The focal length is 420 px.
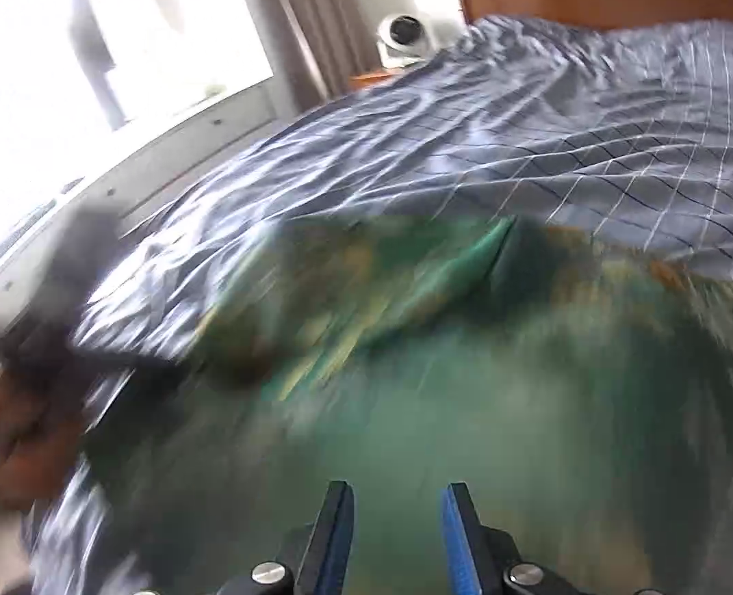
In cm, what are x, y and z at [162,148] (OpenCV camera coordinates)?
(-93.7, -72.8, 171.3)

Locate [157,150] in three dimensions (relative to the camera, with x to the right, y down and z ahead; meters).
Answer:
(-0.957, -0.721, 1.703)

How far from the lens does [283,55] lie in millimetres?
1919

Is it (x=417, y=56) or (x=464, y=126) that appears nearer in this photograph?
(x=464, y=126)

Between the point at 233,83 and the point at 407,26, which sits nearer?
the point at 407,26

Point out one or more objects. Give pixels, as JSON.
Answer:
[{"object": "garment", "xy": [471, 401]}, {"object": "bright window", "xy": [27, 46]}]

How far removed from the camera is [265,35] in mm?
1820

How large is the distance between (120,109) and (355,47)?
1.512 m

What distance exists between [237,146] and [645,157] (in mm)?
1895

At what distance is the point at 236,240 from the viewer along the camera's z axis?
51.2 centimetres

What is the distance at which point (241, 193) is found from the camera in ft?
2.092

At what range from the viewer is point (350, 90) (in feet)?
6.916

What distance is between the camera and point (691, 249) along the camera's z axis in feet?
0.985

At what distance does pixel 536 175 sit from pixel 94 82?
2.792 m

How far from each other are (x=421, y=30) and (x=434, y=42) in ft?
0.327

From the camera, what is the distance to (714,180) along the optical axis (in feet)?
1.274

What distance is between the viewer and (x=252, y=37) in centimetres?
182.4

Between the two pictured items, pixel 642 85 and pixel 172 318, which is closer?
pixel 172 318
